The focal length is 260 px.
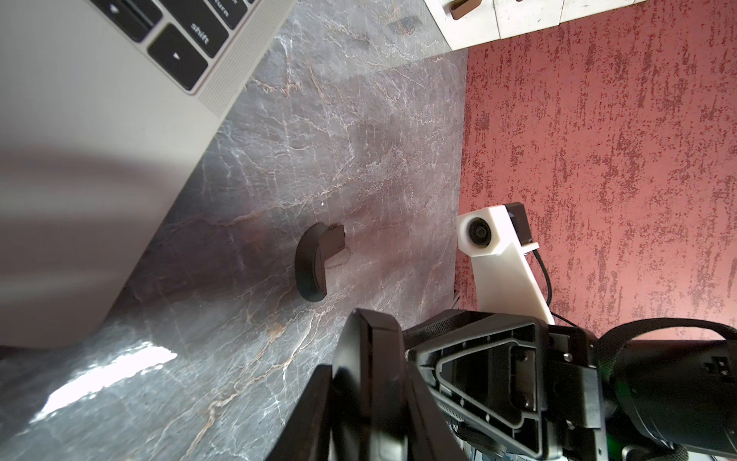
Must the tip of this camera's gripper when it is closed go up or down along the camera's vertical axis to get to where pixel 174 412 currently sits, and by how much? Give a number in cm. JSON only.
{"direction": "down", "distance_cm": 2.9}

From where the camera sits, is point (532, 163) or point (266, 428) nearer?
point (266, 428)

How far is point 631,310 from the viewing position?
50.9cm

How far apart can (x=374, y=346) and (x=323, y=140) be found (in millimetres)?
153

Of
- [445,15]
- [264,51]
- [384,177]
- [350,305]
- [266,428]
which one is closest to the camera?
[264,51]

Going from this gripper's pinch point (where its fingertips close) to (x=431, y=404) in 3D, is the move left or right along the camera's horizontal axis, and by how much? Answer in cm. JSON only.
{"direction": "right", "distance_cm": 1.8}

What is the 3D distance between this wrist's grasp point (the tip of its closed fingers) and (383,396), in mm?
29

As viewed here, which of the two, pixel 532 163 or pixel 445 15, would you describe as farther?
pixel 532 163

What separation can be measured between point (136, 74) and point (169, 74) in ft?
0.04

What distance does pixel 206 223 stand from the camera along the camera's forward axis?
12.5cm

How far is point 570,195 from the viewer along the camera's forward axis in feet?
1.78

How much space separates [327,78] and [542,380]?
228 mm

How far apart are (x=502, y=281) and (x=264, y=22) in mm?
208

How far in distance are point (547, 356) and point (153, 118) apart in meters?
0.22

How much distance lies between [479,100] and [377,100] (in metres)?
0.47

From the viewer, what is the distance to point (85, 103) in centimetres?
8.2

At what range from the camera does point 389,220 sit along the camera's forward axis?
296 millimetres

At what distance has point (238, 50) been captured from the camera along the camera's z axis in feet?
0.41

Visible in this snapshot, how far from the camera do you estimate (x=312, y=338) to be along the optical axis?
7.76 inches

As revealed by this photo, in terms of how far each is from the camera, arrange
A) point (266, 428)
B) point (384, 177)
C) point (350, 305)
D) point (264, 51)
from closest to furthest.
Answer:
1. point (264, 51)
2. point (266, 428)
3. point (350, 305)
4. point (384, 177)

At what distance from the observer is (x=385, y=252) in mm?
295

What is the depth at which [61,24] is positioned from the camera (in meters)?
0.08

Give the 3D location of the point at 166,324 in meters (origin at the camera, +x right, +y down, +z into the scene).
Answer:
(-0.088, 0.039, 0.114)

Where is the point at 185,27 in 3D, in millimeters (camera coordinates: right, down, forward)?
(-73, -76, 104)

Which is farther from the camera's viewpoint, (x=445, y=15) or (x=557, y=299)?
(x=557, y=299)

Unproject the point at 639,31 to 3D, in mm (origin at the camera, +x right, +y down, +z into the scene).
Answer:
(497, -336, 468)

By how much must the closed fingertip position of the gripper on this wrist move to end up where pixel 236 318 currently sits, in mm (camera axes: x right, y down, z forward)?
(-71, -5, 47)
